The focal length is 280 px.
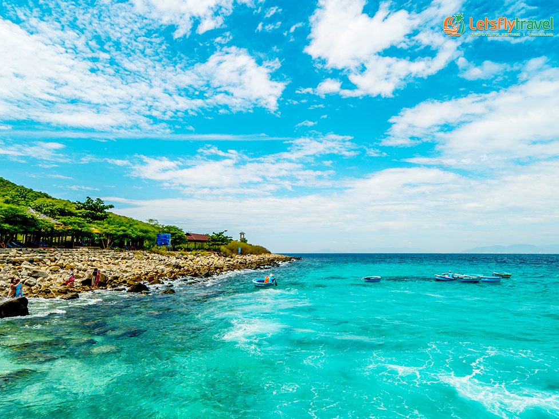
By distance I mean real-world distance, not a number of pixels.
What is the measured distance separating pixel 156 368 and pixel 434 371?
11.8 meters

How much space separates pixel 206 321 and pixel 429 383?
1348cm

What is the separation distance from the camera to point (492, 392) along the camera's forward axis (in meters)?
10.5

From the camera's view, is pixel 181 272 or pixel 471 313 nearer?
pixel 471 313

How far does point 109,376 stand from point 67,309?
484 inches

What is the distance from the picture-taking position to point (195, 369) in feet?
38.8

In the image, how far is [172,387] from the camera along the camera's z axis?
10.3 metres

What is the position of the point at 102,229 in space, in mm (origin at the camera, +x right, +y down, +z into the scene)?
(-34139, 3982, 55261)

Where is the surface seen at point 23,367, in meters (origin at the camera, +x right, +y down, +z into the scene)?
(-9.98, 6.17, 11.17)

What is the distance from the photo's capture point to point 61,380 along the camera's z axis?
10.4 m

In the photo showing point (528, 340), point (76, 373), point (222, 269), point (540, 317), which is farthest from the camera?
point (222, 269)

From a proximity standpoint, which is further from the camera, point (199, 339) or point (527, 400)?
point (199, 339)

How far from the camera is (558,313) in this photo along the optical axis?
23120mm

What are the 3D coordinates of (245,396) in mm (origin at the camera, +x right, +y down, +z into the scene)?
(-1185, 6603, 9969)

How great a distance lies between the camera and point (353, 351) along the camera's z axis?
14289mm

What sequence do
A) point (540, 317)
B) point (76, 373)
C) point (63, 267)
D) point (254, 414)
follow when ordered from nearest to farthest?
point (254, 414) < point (76, 373) < point (540, 317) < point (63, 267)

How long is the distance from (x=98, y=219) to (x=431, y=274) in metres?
74.5

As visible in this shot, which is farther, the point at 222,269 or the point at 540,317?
the point at 222,269

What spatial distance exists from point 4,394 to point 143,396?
14.2ft

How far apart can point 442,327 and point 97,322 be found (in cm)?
2198

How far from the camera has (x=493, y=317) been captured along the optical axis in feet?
70.7

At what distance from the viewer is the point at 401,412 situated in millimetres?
9160

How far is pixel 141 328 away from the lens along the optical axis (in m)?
16.6
